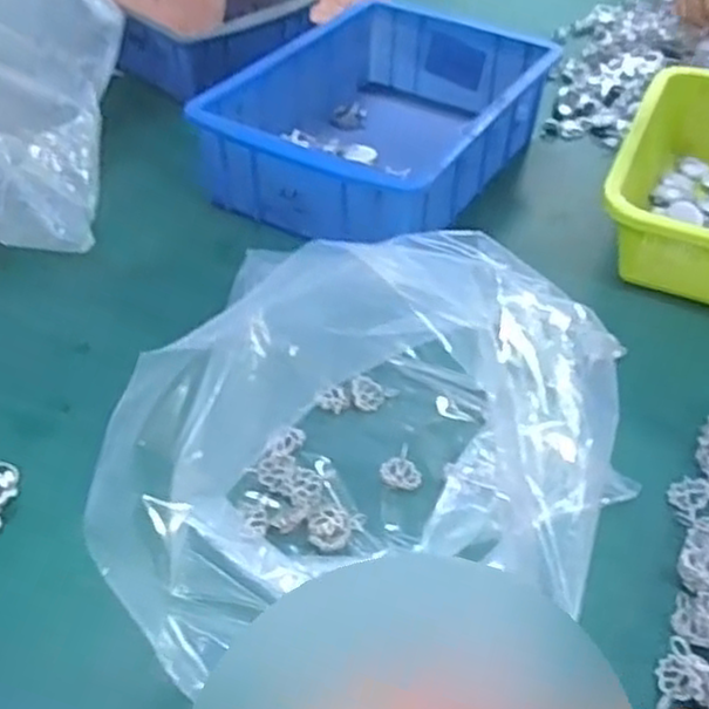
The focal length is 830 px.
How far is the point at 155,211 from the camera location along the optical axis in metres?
0.67

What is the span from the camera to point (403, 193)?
0.60 meters

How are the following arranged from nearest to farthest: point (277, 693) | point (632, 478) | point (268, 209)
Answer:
1. point (277, 693)
2. point (632, 478)
3. point (268, 209)

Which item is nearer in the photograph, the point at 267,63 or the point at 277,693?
the point at 277,693

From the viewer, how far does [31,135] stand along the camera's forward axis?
68.1 centimetres

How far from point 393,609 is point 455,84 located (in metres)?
0.66

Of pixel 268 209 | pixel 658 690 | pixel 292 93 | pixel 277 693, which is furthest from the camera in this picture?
pixel 292 93

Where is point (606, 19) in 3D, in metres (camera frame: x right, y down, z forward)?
(0.292, -0.387, 0.979)

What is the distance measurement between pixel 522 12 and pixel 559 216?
17.48 inches

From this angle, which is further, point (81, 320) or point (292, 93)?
point (292, 93)

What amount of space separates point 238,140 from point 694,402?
38.3 cm

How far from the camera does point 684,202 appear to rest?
701 millimetres

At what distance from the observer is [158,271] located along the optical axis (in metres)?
0.63

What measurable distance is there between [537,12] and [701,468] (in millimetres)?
763

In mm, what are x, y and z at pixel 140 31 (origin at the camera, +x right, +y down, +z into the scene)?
(-204, -307, 815)

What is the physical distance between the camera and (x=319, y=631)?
260 millimetres

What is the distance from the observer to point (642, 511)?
0.48 metres

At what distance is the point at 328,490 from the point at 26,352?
23.6cm

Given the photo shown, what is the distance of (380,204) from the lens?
60.4cm

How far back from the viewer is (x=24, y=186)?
60.9 centimetres

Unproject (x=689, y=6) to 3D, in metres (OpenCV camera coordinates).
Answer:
(0.320, -0.331, 0.805)

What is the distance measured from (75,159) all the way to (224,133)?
0.14m

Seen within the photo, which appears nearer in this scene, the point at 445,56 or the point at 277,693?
the point at 277,693
